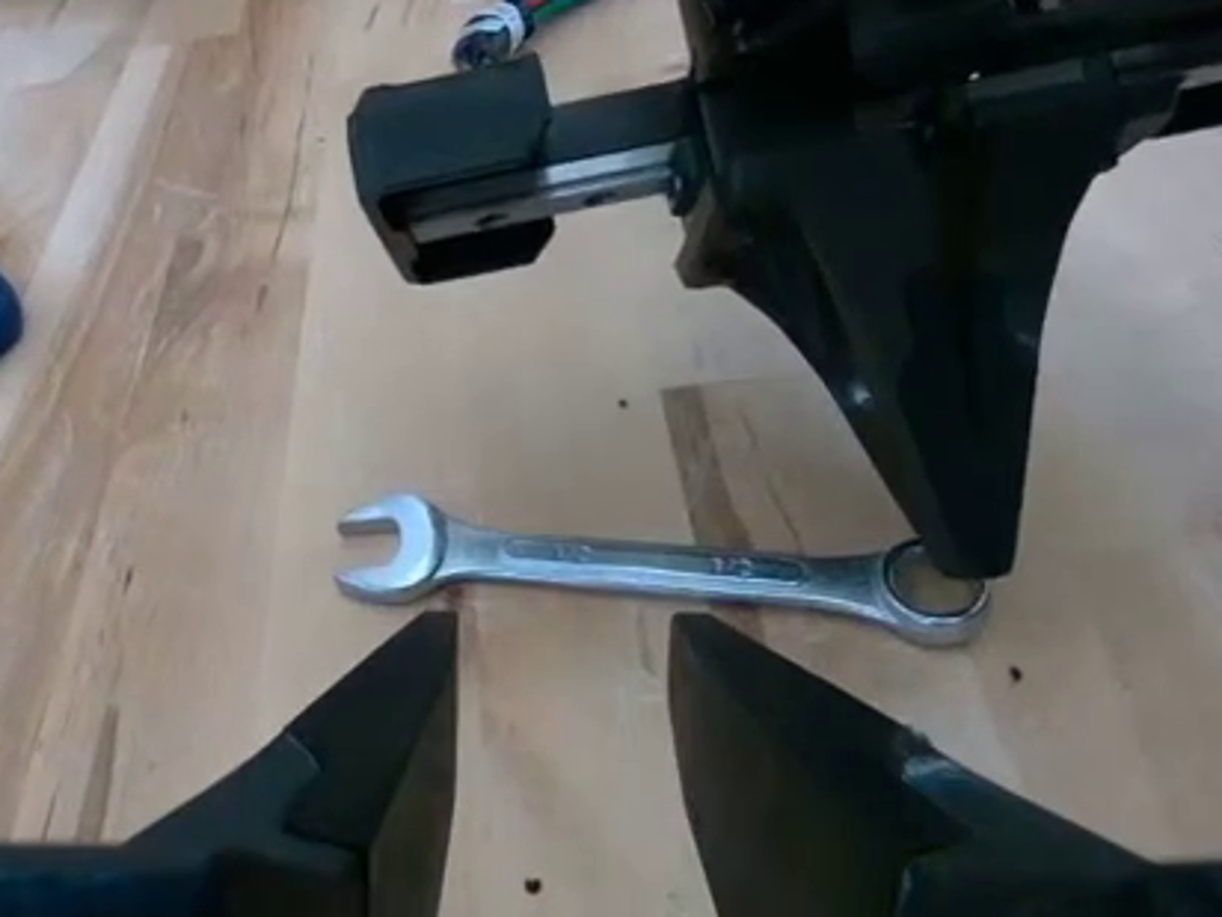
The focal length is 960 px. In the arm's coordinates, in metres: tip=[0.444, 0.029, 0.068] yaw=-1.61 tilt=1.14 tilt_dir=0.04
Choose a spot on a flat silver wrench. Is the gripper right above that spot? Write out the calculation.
Flat silver wrench: at (654, 562)
Spot straight below the gripper: (609, 881)
Error right in the image: about 0.015 m
Error up in the image: about 0.062 m
Image right, in the arm's axes = (cos(yaw), sin(yaw)) = (cos(-1.61), sin(-1.61)) = (-0.039, -0.999)
Image up, in the arm's axes = (-sin(yaw), cos(yaw)) = (0.999, -0.039)
Move = error right * image right + error up * image up = 0.015 * (-0.039, -0.999) + 0.062 * (0.999, -0.039) = (0.061, -0.017) m
New position = tip + move = (0.444, 0.029) + (0.061, -0.017) = (0.505, 0.012) m
Distance to move = sqrt(0.061^2 + (-0.017)^2) = 0.063 m
Lined up (within 0.02 m)? 0.063 >= 0.02, so no
